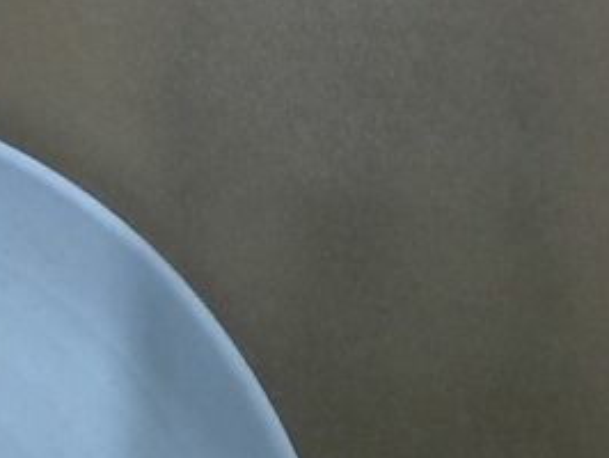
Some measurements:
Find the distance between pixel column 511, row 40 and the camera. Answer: It's roughly 22 cm from the lens.
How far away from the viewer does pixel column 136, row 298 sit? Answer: I'd estimate 18 cm.
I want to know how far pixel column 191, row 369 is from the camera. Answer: Its depth is about 18 cm.
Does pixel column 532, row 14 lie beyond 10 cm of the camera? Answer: Yes
